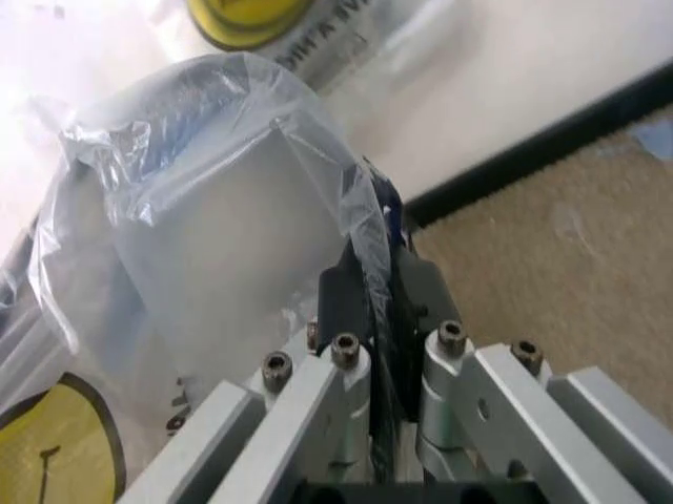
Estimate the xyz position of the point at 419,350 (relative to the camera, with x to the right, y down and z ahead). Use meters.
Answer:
(0.023, 0.019, 0.092)

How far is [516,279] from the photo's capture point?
17.74 inches

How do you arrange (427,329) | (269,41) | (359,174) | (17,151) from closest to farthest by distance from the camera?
(427,329) → (359,174) → (269,41) → (17,151)

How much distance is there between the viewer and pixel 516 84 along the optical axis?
1.398 feet

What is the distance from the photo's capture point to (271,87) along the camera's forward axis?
126mm

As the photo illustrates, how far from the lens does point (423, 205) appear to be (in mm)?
538

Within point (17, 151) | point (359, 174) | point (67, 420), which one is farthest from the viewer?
point (17, 151)

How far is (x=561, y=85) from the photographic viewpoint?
42.7cm

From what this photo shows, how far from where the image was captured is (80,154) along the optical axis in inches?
6.12

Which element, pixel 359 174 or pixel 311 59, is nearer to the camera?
pixel 359 174

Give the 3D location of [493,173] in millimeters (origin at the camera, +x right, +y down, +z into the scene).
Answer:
(239, -92, 502)

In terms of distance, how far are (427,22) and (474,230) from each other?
9.60 inches

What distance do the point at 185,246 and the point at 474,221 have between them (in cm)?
46.7

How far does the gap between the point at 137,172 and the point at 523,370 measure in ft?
0.518

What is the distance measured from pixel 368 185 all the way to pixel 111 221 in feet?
0.401

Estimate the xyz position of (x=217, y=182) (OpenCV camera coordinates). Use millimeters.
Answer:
(-47, -23, 138)

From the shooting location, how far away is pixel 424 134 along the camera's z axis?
46.8cm

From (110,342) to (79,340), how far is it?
0.046 ft

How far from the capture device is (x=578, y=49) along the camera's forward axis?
0.402 m

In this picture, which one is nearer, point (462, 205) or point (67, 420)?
point (67, 420)

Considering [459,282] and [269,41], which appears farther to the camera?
[459,282]

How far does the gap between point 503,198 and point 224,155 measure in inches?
18.94

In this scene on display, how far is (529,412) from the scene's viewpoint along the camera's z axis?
0.063 metres
